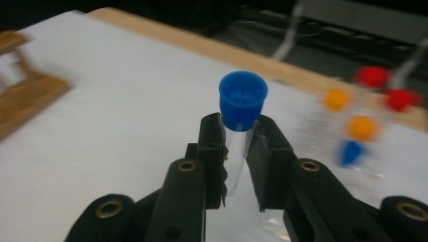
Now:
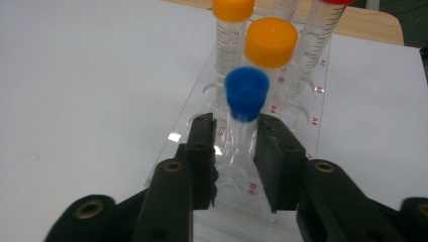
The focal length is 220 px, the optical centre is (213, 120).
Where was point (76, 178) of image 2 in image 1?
hidden
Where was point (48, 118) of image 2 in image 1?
[164, 142]
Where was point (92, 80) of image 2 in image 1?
[194, 120]
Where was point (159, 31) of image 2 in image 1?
hidden
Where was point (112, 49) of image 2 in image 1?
[207, 100]
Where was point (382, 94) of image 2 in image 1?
[414, 168]
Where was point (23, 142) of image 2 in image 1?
[148, 157]
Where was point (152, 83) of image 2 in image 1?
hidden
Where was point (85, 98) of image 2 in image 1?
[190, 132]
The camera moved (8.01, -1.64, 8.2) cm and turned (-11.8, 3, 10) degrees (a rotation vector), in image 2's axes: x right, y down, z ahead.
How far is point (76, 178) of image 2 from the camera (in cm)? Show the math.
In image 1: hidden, so can't triangulate
Depth ≈ 18.1 cm
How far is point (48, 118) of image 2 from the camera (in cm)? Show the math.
In image 1: (164, 142)
Lens distortion: small
Corrected for the turn = (164, 142) rotated by (11.8, -3, -10) degrees = (153, 106)
Disparity in x = 153 - 48 = 105 px
Pixels from centre = 153 - 213 = -60 px
Depth = (focal length * move right - pixels from centre * move ahead) / disparity = (220 * 8.01 - (-60) * 8.2) / 105 = (1762.2 - (-492)) / 105 = 2254.2 / 105 = 21.5 cm
